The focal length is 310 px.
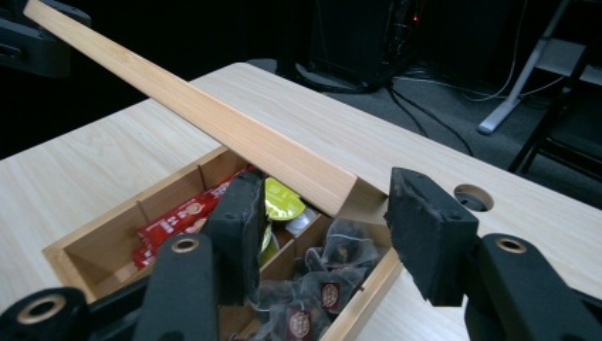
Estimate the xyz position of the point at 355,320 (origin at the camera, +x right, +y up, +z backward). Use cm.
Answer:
(3.9, -10.5, -21.5)

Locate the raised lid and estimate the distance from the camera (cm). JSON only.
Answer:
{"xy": [215, 120], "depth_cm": 9.6}

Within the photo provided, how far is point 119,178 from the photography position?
0.422 metres

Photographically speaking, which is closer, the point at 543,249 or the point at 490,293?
the point at 490,293

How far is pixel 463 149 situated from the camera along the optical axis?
1.490 metres

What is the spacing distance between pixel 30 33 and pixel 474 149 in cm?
165.6

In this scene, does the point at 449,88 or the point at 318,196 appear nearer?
the point at 318,196

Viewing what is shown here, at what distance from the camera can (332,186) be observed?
0.074 m

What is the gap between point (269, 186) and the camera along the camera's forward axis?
30.7 centimetres

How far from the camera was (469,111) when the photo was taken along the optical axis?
1.742 meters

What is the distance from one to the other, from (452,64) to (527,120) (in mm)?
513

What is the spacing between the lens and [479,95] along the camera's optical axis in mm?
1858

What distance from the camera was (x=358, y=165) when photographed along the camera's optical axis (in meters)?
0.450

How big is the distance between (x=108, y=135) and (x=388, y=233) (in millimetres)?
457

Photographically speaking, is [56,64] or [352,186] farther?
[56,64]

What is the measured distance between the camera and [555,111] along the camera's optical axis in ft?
3.014

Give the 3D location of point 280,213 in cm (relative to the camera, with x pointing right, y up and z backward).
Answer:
(-1.9, -4.1, -28.9)

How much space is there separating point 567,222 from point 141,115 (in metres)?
0.648
